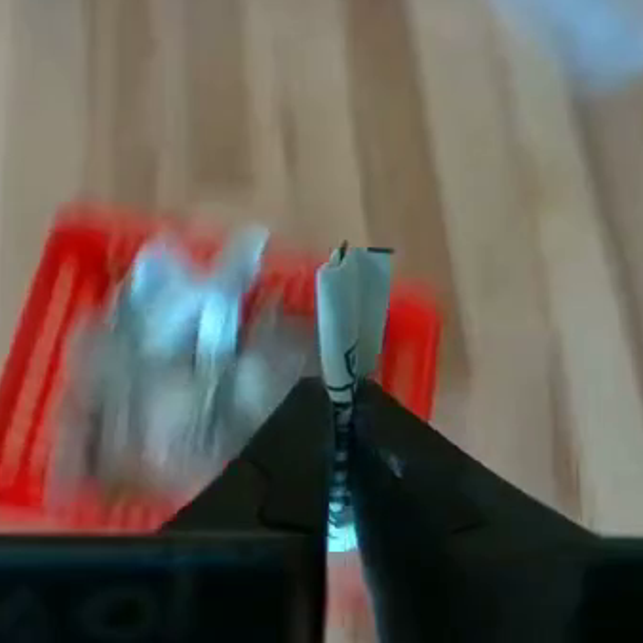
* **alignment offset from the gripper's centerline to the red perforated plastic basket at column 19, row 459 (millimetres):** left 117; down 85
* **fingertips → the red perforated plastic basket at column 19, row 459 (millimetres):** 183
